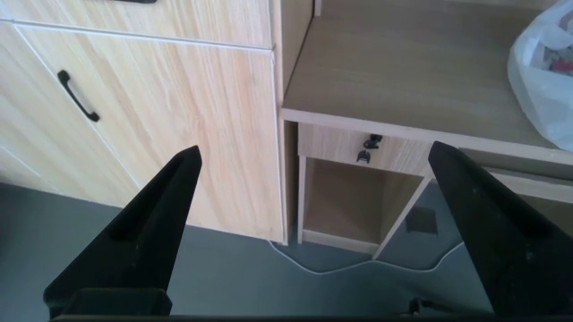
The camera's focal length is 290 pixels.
Estimate, in the real 3D scene, the distance from the surface at column 90, row 107 to the surface at column 201, row 139. Use cm.
=> 25.5cm
Has the surface at column 258, row 166 got more than 86cm of space between it and the camera? Return a boolean.
=> false
Can you tell how far the surface at column 544, row 190 is from the camera in cm?
=> 56.4cm
